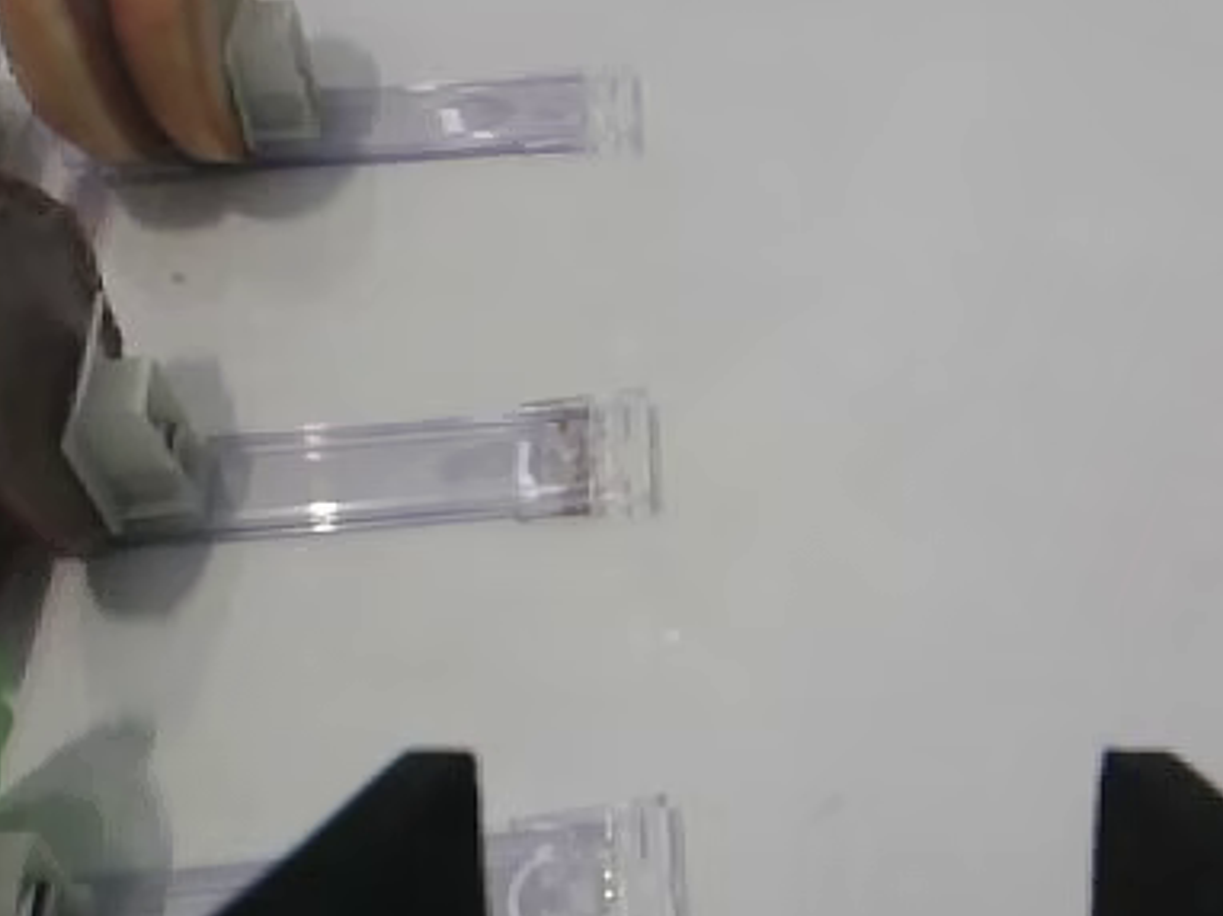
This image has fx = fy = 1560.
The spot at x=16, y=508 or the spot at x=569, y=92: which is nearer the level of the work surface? the spot at x=569, y=92
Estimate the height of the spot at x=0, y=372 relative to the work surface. approximately 73mm
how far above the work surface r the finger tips approximately 212mm
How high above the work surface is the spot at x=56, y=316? approximately 60mm
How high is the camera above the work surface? approximately 325mm
